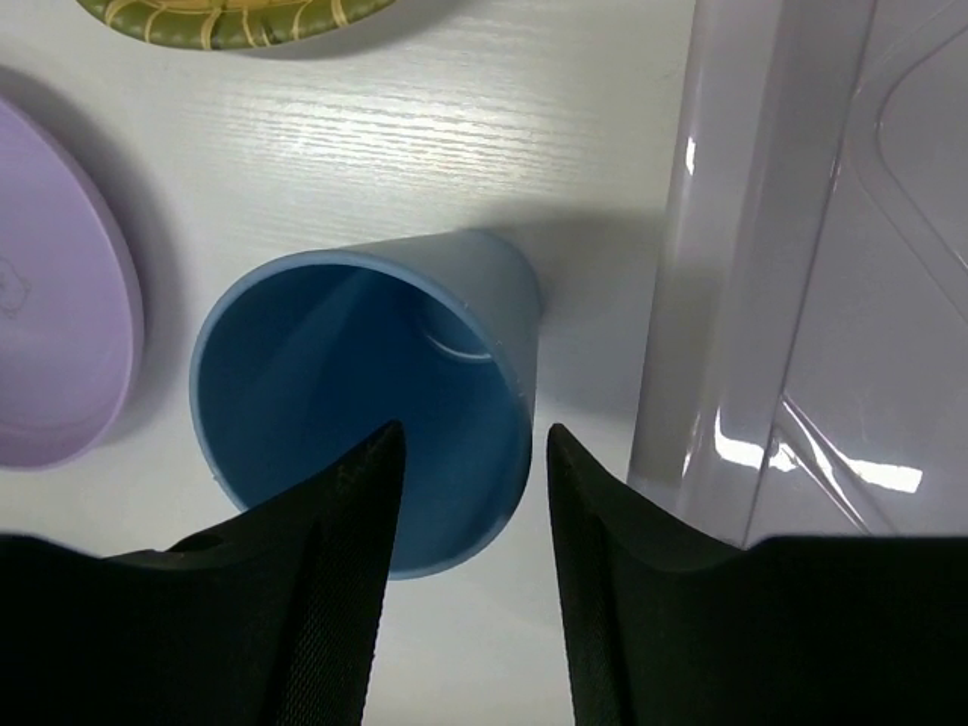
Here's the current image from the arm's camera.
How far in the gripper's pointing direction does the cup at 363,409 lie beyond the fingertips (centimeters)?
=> about 3.8 centimeters
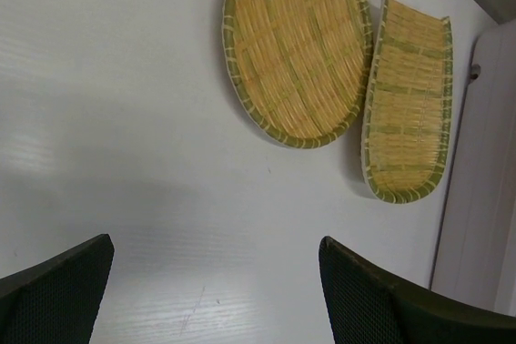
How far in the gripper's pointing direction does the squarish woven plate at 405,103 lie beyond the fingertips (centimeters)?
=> about 27.4 centimeters
